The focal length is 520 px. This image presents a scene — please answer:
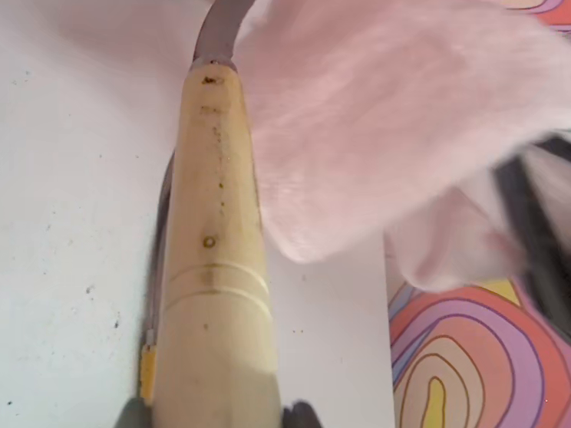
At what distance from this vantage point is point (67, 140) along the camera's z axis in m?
0.287

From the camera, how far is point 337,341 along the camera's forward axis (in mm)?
652

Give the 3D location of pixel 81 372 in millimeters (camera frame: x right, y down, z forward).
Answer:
(-116, 82, 290)

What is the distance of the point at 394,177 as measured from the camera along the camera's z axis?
7.34 inches

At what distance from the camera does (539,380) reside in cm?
80.1

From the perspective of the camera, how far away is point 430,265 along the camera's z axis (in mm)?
241

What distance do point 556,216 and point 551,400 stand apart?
0.659m

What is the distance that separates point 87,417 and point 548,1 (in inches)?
32.20

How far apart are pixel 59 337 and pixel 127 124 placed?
13.6 cm

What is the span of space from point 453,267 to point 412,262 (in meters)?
0.017

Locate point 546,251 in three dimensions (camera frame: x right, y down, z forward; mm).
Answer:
(97, 11, 216)

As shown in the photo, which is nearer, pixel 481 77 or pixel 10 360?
pixel 481 77

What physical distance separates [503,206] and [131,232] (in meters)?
0.218

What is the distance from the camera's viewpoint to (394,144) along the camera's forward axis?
7.37 inches

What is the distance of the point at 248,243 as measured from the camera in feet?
0.417

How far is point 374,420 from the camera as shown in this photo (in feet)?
2.416

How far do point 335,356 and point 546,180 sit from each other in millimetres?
455

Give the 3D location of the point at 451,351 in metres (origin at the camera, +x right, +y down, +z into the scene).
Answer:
(0.241, 0.186, 0.859)

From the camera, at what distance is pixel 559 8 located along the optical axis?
813mm
